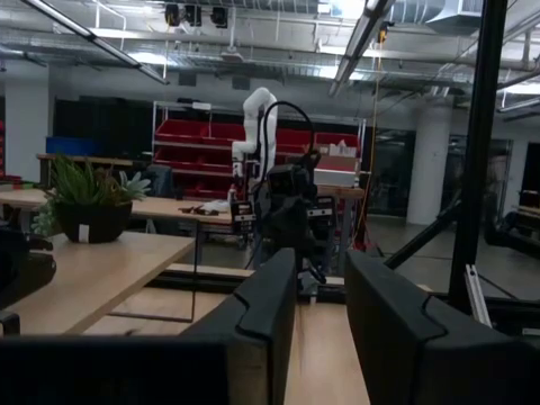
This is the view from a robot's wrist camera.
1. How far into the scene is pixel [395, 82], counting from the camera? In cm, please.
531.5 cm.
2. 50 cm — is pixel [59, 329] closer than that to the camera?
Yes.
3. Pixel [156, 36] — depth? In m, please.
4.690 m.
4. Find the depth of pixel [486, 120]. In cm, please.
70.8 cm.
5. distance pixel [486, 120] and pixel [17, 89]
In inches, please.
236.0 in.
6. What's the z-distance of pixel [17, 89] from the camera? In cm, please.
510.6 cm.
